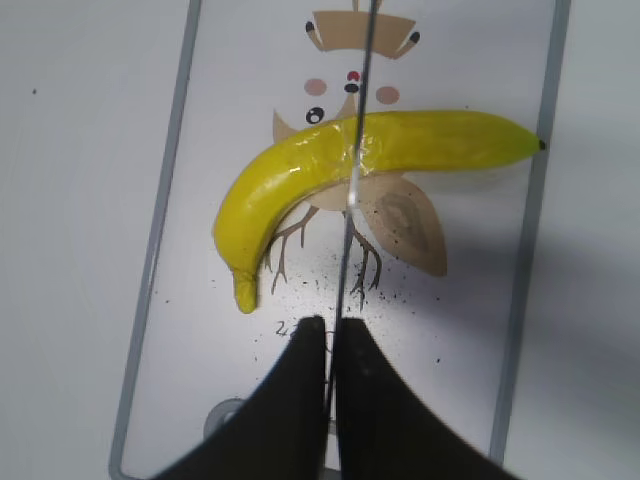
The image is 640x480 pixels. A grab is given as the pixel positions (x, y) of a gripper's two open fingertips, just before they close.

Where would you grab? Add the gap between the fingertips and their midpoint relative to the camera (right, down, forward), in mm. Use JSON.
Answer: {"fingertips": [[314, 112], [367, 205]], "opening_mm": 61, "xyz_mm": [10, -38, 276]}

